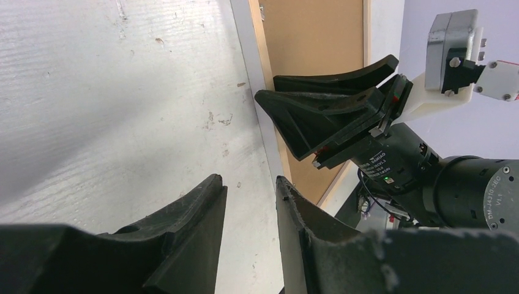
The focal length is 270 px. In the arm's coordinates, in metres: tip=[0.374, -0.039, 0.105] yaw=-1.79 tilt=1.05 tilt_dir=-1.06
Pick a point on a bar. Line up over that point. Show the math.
Bar: at (261, 36)
Going straight down, the gripper lands at: (154, 150)
Offset right in the image ≈ 0.108 m
Offset up in the image ≈ 0.094 m
Image right, in the arm's axes = (cos(yaw), sin(yaw)) = (cos(-1.79), sin(-1.79)) = (-0.217, -0.976)
Image up, in the arm's axes = (-sin(yaw), cos(yaw)) = (0.976, -0.217)
Move = offset right × image right + offset up × image up = 0.108 × (-0.217, -0.976) + 0.094 × (0.976, -0.217) = (0.068, -0.126) m
Target = tip + move = (0.374, -0.039) + (0.068, -0.126) = (0.442, -0.165) m
Length of the move = √(0.068² + (-0.126)²) = 0.143 m
Lined up already (within 0.02 m)? 0.143 ≥ 0.02, so no
